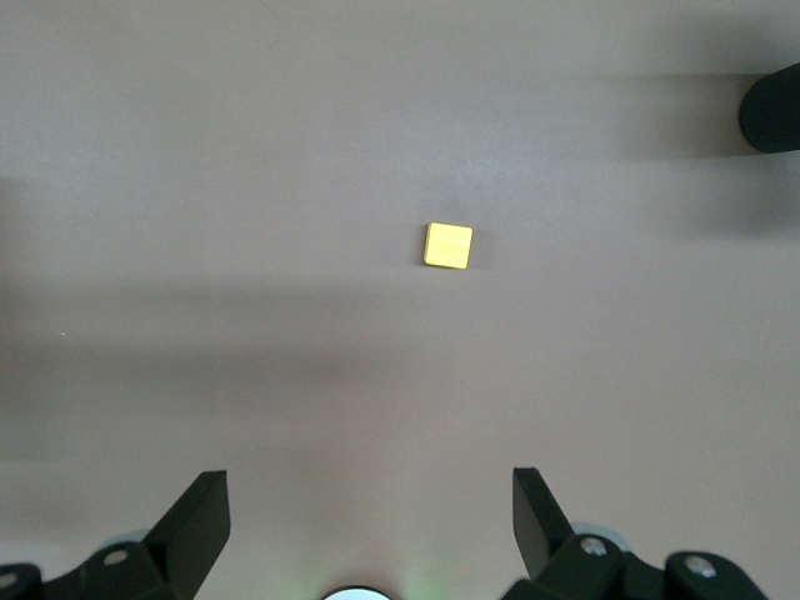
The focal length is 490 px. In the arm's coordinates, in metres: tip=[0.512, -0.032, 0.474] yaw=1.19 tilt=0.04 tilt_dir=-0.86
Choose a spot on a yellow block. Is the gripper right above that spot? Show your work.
Yellow block: at (448, 243)
Spot straight below the gripper: (398, 291)
Error right in the picture ≈ 0.062 m
Error up in the picture ≈ 0.064 m
Picture right, in the arm's axes = (cos(yaw), sin(yaw)) = (cos(1.19), sin(1.19)) = (0.372, 0.928)
Picture up, in the arm's axes = (-sin(yaw), cos(yaw)) = (-0.928, 0.372)
Move = error right × picture right + error up × picture up = 0.062 × (0.372, 0.928) + 0.064 × (-0.928, 0.372) = (-0.036, 0.081) m
Target = tip + move = (0.512, -0.032) + (-0.036, 0.081) = (0.476, 0.049) m
Distance to move = √((-0.036)² + 0.081²) = 0.089 m
Lined up (within 0.02 m)? 0.089 ≥ 0.02, so no
